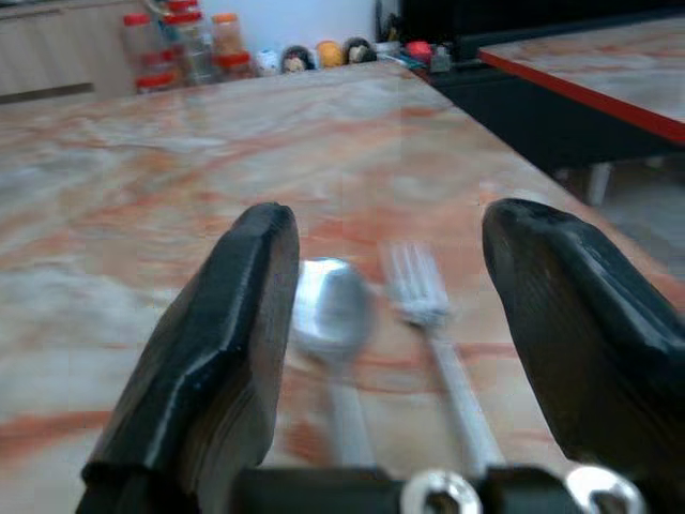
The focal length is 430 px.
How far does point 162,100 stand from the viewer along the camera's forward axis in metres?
0.99

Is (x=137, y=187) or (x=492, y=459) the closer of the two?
(x=492, y=459)

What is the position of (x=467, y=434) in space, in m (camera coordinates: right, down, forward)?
(0.044, 0.064, 0.152)

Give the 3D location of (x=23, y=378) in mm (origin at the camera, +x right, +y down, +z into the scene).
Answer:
(-155, 61, 208)

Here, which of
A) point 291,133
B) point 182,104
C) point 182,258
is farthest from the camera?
point 182,104

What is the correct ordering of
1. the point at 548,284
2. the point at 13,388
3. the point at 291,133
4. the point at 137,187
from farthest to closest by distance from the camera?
the point at 291,133
the point at 137,187
the point at 13,388
the point at 548,284

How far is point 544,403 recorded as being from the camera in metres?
0.07

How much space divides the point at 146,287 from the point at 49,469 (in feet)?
0.42

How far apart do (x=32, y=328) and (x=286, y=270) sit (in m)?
0.24

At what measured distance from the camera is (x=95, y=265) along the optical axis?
305 millimetres

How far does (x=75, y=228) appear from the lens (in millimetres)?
364

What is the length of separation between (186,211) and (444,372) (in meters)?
0.27

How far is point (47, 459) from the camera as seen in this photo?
0.17 metres

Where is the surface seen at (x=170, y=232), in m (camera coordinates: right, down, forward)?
(-0.134, -0.015, 0.336)

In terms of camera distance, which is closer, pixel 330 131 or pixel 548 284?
pixel 548 284

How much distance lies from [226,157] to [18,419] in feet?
1.16

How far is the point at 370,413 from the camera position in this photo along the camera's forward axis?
165mm

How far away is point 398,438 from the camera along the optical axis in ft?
0.51

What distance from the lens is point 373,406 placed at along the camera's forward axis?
0.552ft

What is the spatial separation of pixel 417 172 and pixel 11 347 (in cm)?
31.8

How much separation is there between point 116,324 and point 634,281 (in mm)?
249

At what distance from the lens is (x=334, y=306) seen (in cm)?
22.1

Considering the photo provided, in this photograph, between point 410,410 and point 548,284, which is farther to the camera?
point 410,410
